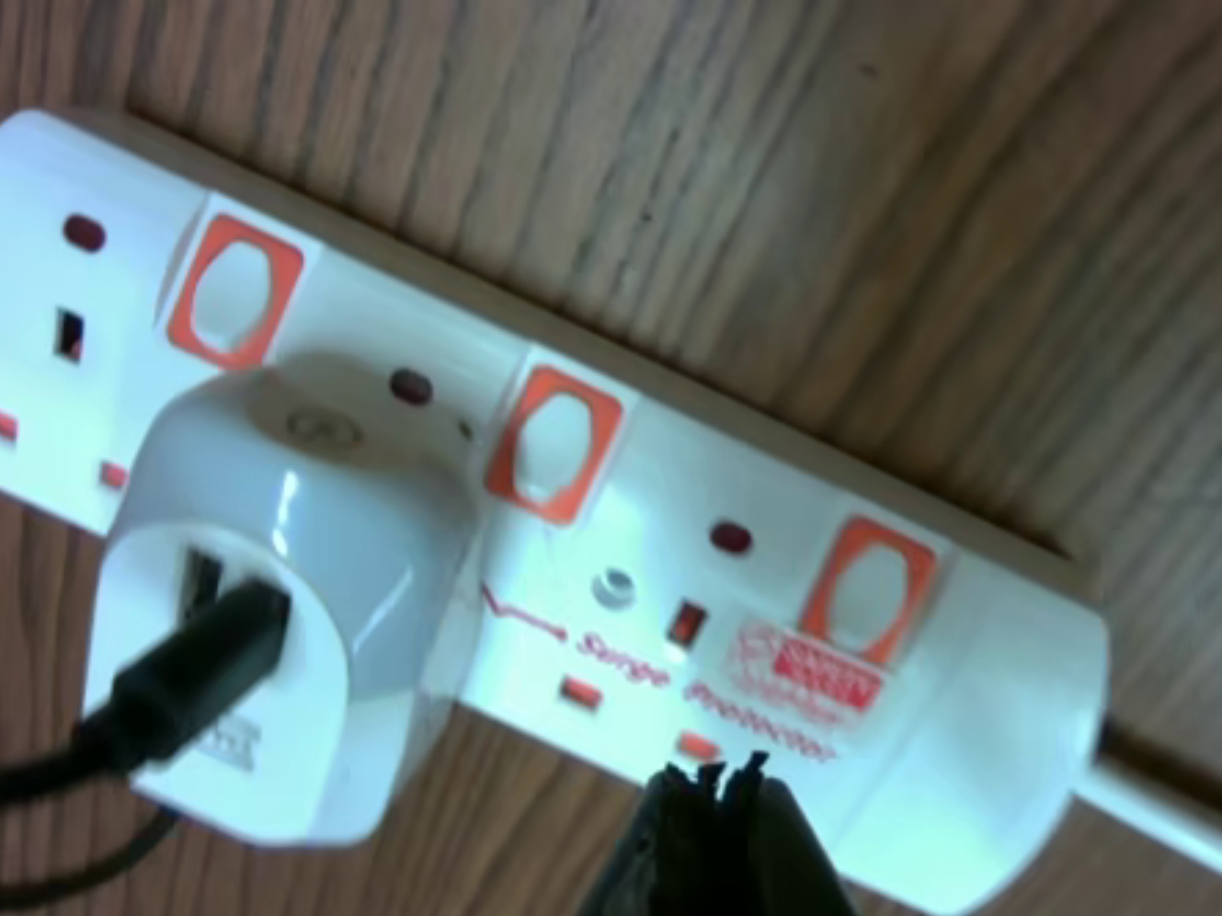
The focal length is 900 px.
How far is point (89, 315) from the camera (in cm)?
13.8
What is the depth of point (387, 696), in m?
0.121
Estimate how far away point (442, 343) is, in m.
0.136
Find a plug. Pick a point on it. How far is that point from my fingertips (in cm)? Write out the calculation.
Where the fingertips would meet: at (737, 821), depth: about 9.5 cm
Plug: at (291, 495), depth: about 10.8 cm
Ahead = object depth - fingertip depth = 10.8 - 9.5 = 1.3 cm
Right of the fingertips: about -5.4 cm
Down from the fingertips: about -3.5 cm
Distance = sqrt(ahead^2 + right^2 + down^2) = sqrt(1.3^2 + (-5.4)^2 + (-3.5)^2) = 6.6 cm
